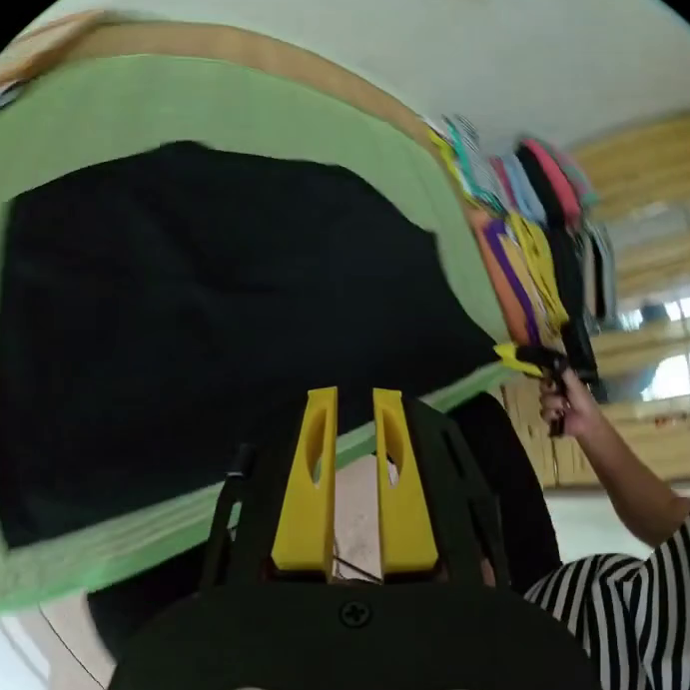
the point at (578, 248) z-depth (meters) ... 0.96
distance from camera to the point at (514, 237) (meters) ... 0.74
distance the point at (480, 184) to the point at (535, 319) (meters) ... 0.54
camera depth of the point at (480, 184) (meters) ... 0.88
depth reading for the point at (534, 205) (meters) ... 1.08
